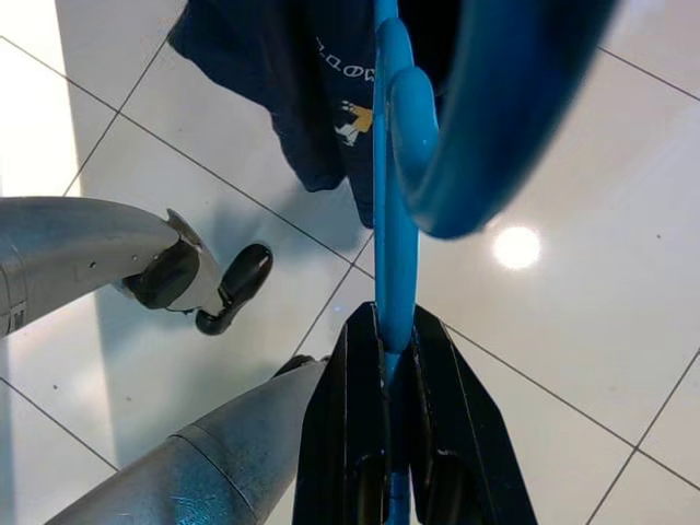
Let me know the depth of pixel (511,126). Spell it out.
Sixty-five millimetres
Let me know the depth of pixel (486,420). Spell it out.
Seventy-one millimetres
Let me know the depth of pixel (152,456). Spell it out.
Two hundred forty-seven millimetres
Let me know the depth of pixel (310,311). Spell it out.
Seven hundred ninety millimetres
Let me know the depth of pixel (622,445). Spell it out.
Seven hundred thirty-two millimetres
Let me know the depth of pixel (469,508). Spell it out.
Sixty-three millimetres
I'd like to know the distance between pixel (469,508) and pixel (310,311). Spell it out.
Seven hundred thirty-five millimetres
